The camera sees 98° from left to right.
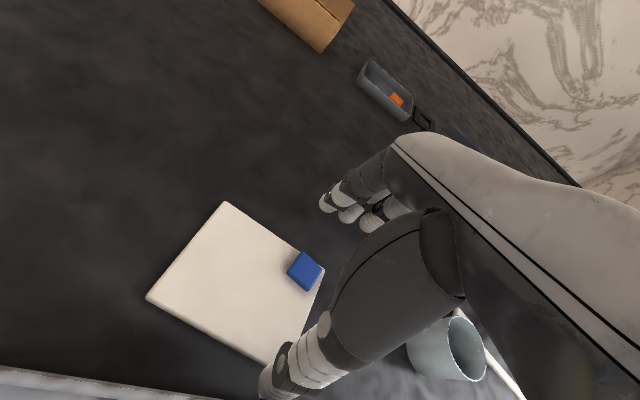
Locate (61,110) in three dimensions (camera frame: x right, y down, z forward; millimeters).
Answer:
(-205, -71, 221)

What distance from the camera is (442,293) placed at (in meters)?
0.096

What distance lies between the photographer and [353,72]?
51.8 centimetres

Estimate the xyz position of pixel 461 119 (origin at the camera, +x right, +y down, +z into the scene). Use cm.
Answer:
(36.5, -20.8, 72.1)

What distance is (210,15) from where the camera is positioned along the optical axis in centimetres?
37.2

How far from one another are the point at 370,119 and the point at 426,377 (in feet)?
1.215

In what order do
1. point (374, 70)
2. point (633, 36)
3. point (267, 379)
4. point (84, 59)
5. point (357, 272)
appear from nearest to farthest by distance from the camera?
point (357, 272), point (267, 379), point (84, 59), point (374, 70), point (633, 36)

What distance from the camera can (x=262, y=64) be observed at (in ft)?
1.260

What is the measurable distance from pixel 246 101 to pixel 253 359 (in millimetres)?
272

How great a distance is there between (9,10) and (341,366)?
374 mm

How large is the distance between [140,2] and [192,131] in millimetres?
178

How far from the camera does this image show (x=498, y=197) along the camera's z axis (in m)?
0.086

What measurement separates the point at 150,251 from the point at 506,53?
121.6 cm

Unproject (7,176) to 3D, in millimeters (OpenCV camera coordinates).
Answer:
(-207, -16, 185)

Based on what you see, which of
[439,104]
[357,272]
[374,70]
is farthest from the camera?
[439,104]

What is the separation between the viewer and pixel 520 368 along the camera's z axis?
0.072m

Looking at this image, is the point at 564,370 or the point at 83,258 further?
the point at 83,258

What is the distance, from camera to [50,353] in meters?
0.160

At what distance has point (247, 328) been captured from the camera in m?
0.216

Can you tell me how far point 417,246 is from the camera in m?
0.098

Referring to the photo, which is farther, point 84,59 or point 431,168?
point 84,59

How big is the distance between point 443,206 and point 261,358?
0.605 ft

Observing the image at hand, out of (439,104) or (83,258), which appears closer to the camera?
(83,258)
